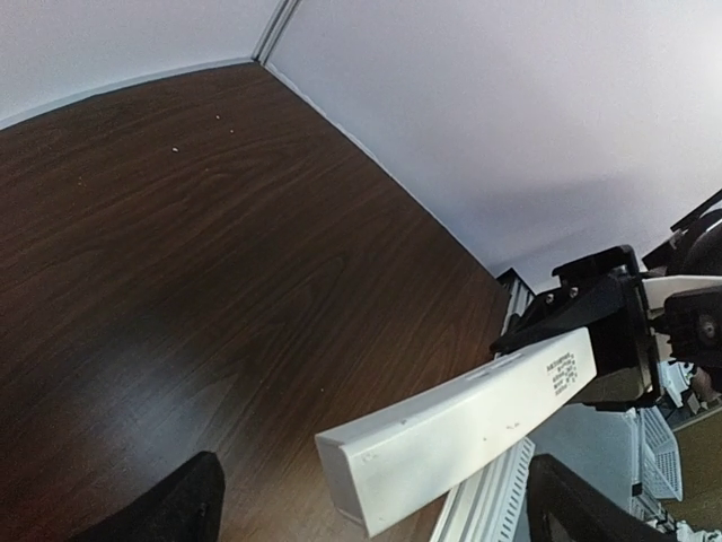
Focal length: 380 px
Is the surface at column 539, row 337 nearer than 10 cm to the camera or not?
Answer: No.
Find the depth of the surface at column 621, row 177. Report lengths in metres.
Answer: 0.554 m.
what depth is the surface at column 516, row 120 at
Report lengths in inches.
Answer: 23.3 in.
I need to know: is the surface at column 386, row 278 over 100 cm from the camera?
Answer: No.
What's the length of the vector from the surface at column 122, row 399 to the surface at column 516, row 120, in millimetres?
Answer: 684 mm.
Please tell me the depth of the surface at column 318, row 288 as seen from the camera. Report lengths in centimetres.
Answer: 45.3 cm.
